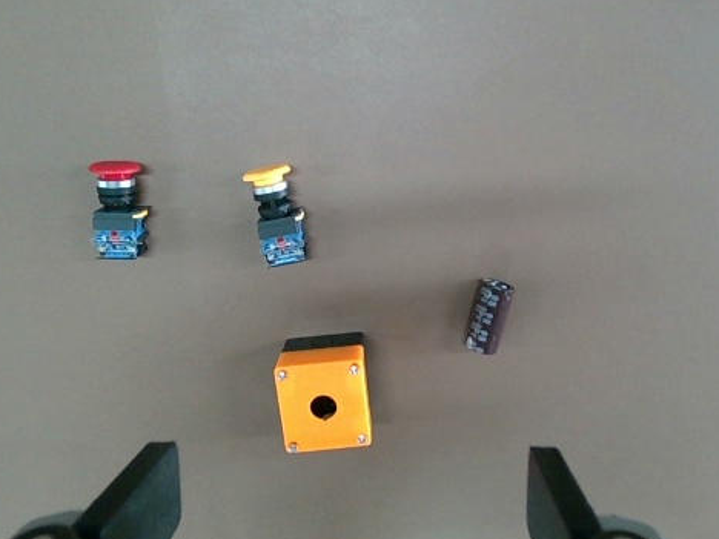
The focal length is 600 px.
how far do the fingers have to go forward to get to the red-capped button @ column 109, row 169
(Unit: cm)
32.0
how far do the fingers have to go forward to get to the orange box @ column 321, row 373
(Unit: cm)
31.1
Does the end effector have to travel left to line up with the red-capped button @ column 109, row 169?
yes
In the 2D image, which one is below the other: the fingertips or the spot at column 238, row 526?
the spot at column 238, row 526
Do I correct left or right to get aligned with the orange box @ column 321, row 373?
left
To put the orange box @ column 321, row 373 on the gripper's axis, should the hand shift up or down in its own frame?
down
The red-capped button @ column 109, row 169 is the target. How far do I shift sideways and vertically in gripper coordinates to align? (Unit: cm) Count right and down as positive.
(-21.6, -8.3)
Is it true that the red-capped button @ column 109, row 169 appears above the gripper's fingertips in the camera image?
yes
